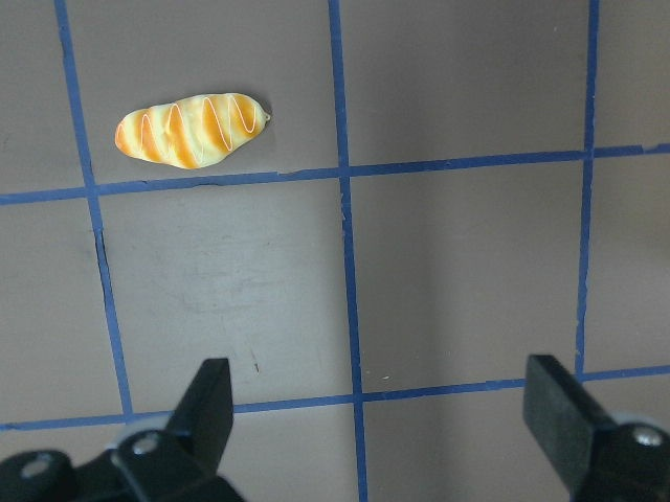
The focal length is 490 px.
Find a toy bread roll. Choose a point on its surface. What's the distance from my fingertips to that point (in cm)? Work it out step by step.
Where the fingertips would meet: pixel (378, 367), depth ≈ 15.9 cm
Toy bread roll: pixel (190, 130), depth ≈ 42.1 cm
Forward = object depth - fingertip depth = 42.1 - 15.9 = 26.2 cm
Right of the fingertips ≈ -14.4 cm
Down from the fingertips ≈ -14.1 cm
Straight-line distance = sqrt(forward^2 + right^2 + down^2) = sqrt(26.2^2 + (-14.4)^2 + (-14.1)^2) = 33.1 cm
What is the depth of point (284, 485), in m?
0.540
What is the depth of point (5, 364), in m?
0.494
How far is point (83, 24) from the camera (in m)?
0.431
